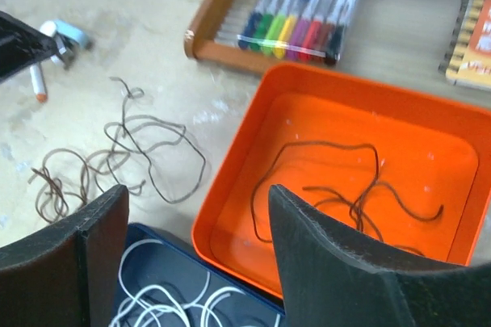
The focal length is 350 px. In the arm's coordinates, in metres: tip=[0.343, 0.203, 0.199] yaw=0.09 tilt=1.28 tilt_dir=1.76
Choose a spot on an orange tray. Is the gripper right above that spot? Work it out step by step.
Orange tray: pixel (438, 138)
Where the gripper would land: (267, 244)
Gap right in the picture ≈ 0.154 m
Gap up in the picture ≈ 0.082 m
Picture right, in the arm's axes = (cos(yaw), sin(yaw)) = (cos(0.09), sin(0.09)) = (0.996, 0.090)
Picture up, in the arm's axes = (-sin(yaw), cos(yaw)) = (-0.090, 0.996)
Move = gap right × picture right + gap up × picture up = 0.154 × (0.996, 0.090) + 0.082 × (-0.090, 0.996) = (0.146, 0.096) m
Goal = tip + move = (0.343, 0.203) + (0.146, 0.096) = (0.489, 0.299) m
Length of the move = √(0.146² + 0.096²) = 0.175 m
Lined up (within 0.02 m)? 0.175 ≥ 0.02, so no
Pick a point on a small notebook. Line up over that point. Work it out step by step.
Small notebook: pixel (490, 63)
Where the gripper would land: (267, 244)
Gap right in the picture ≈ 0.194 m
Gap up in the picture ≈ 0.130 m
Picture right, in the arm's axes = (cos(yaw), sin(yaw)) = (cos(0.09), sin(0.09)) = (0.996, 0.090)
Picture up, in the arm's axes = (-sin(yaw), cos(yaw)) = (-0.090, 0.996)
Move = gap right × picture right + gap up × picture up = 0.194 × (0.996, 0.090) + 0.130 × (-0.090, 0.996) = (0.182, 0.147) m
Goal = tip + move = (0.343, 0.203) + (0.182, 0.147) = (0.525, 0.350) m
Length of the move = √(0.182² + 0.147²) = 0.234 m
Lined up to begin with (within 0.02 m)? 0.234 ≥ 0.02, so no
